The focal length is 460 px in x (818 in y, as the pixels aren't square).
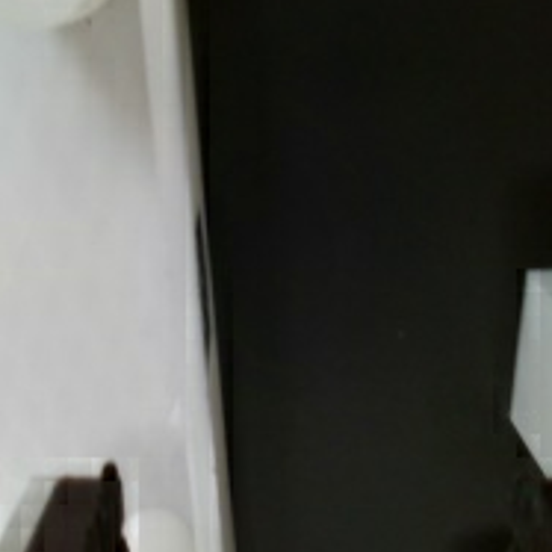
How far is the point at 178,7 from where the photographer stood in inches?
4.26

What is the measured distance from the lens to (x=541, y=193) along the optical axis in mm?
144

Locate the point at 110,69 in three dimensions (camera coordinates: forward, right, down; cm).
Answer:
(12.4, -4.4, -3.1)

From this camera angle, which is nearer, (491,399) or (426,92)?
(426,92)

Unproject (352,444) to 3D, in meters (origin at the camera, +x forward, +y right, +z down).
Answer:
(0.154, 0.025, 0.031)

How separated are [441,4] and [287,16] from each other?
44 mm

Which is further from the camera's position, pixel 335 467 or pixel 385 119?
pixel 335 467

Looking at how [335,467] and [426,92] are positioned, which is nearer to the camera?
[426,92]

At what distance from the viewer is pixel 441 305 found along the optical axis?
0.148m

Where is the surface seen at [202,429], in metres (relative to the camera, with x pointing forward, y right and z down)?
(0.119, -0.019, 0.022)

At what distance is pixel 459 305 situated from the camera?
0.148 meters

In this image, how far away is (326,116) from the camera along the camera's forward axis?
0.436ft

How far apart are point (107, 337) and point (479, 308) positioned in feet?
0.379

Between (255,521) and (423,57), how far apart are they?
0.321ft

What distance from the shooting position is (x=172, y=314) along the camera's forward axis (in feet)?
0.455

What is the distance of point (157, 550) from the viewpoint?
0.153 m

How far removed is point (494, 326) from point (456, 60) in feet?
0.168

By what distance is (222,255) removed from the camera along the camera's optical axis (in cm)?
13.8

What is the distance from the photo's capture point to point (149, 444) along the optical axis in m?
0.146

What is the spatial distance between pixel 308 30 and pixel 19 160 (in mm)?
80

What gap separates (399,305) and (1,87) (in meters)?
0.117
